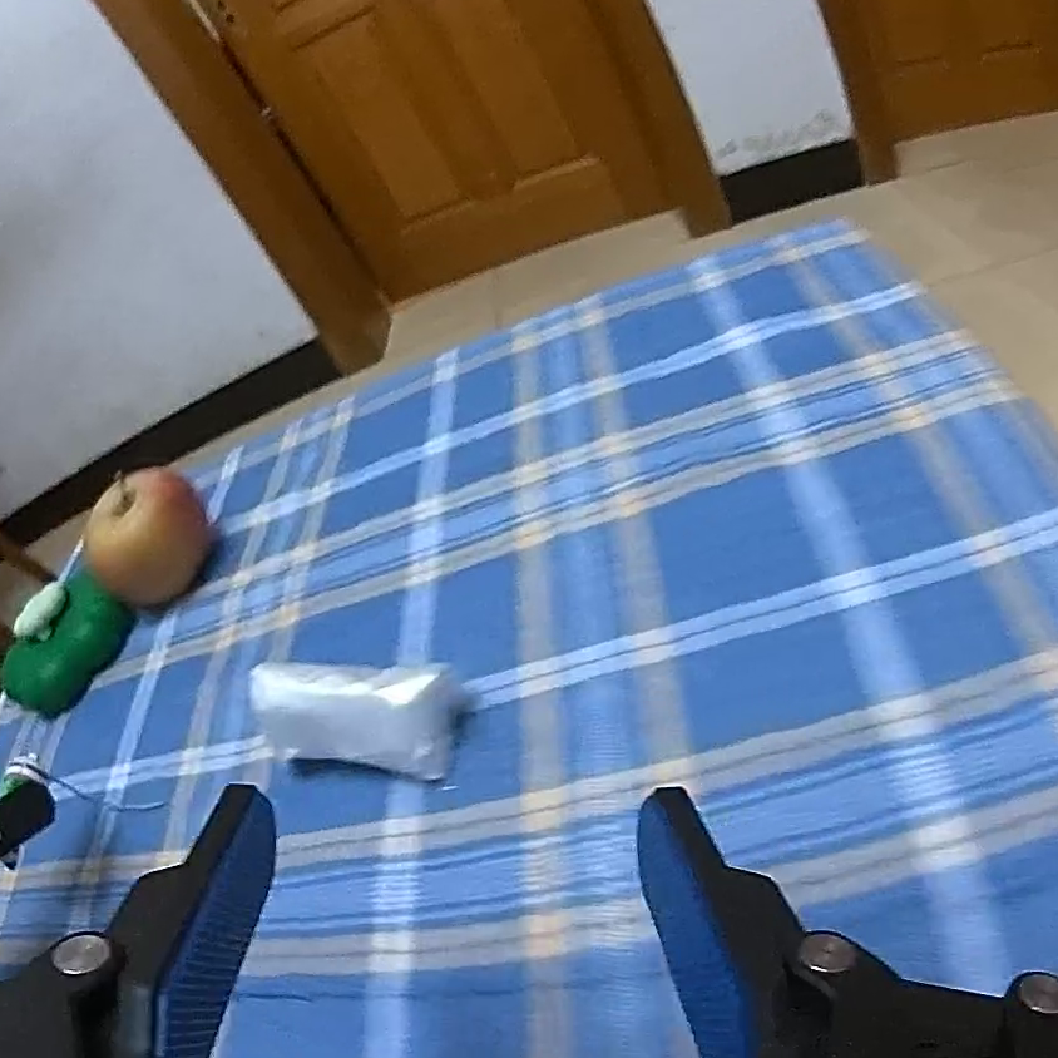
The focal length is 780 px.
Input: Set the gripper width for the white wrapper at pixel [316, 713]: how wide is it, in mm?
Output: roughly 31 mm
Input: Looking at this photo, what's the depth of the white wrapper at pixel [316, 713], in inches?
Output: roughly 9.5 in
